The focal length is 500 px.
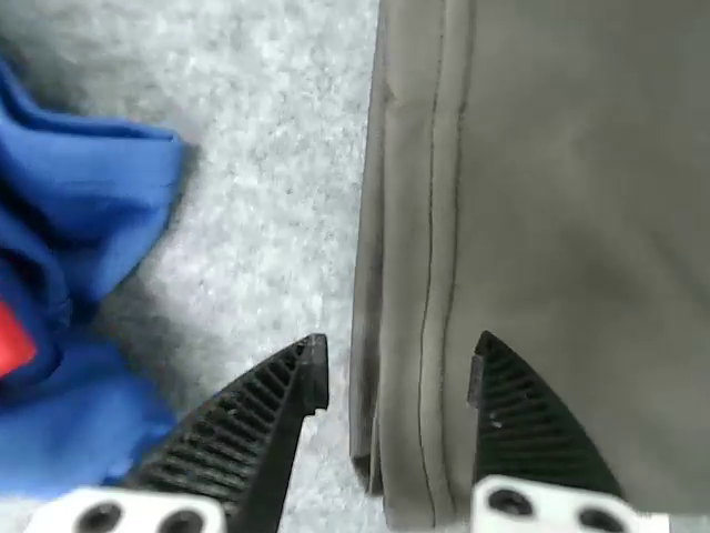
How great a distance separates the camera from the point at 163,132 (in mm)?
120

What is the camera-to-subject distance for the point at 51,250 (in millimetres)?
128

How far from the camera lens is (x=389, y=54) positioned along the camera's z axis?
123mm

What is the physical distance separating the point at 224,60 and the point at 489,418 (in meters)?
0.10

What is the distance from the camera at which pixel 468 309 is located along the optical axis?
145mm

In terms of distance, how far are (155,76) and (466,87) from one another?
77mm

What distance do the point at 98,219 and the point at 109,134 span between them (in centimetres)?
2.3

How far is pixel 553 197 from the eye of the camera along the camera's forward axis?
0.13 m

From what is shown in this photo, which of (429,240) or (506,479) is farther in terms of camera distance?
(429,240)

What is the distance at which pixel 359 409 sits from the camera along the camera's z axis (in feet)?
0.51

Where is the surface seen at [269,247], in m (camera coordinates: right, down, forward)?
(-0.021, -0.004, 0.139)

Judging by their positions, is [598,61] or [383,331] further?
[383,331]

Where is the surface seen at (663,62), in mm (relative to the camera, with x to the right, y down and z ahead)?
(78, -48, 123)

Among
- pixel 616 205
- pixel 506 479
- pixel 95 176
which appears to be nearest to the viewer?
pixel 506 479

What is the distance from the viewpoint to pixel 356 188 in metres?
0.13

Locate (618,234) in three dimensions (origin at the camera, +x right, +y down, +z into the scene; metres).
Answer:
(0.075, -0.007, 0.138)

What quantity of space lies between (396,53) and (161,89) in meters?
0.06

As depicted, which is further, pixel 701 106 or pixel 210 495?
pixel 701 106

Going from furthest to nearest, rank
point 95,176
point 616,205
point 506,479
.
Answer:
point 616,205
point 95,176
point 506,479

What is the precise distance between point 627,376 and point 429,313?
0.210ft

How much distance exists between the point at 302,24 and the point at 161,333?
93mm

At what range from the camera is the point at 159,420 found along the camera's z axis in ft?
0.43

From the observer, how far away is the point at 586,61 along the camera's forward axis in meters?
0.12
